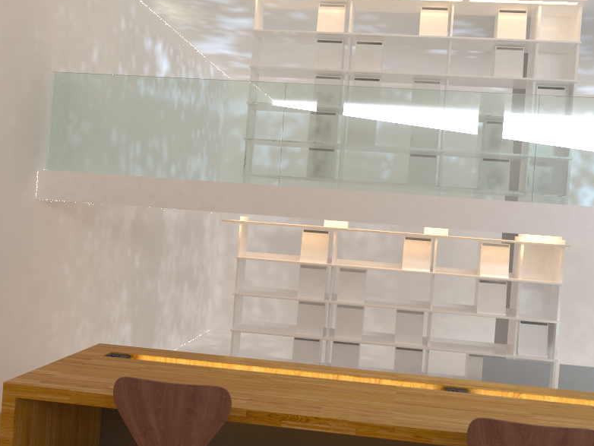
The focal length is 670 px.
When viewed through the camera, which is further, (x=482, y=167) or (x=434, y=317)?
(x=434, y=317)

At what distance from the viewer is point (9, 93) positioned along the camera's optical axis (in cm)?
470

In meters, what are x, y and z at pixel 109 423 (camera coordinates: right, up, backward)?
(-0.85, -0.90, -3.06)

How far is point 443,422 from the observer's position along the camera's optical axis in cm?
221

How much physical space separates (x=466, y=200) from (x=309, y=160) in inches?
45.7

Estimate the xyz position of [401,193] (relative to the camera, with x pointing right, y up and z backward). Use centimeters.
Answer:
(76, 21, -485)

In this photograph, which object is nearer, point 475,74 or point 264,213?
point 264,213

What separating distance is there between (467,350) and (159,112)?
10.7 ft

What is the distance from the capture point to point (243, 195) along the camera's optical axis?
491 centimetres

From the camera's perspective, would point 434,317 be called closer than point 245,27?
No

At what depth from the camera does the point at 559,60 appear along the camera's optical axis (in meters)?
6.02

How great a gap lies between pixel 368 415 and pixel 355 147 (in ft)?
9.61

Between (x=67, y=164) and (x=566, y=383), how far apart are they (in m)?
4.00

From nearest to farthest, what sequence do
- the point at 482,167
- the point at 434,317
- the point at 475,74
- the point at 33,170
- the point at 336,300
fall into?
1. the point at 482,167
2. the point at 33,170
3. the point at 336,300
4. the point at 475,74
5. the point at 434,317

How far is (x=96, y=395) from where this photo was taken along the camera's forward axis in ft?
7.55

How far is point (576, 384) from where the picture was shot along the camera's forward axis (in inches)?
182

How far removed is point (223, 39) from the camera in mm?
8113

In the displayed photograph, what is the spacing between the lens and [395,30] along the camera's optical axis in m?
7.16

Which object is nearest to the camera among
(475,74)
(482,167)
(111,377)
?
(111,377)

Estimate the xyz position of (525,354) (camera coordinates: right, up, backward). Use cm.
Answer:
(198, -114, -580)

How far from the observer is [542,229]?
15.1ft

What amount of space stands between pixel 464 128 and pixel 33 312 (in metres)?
3.53

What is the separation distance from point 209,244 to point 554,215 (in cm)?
621
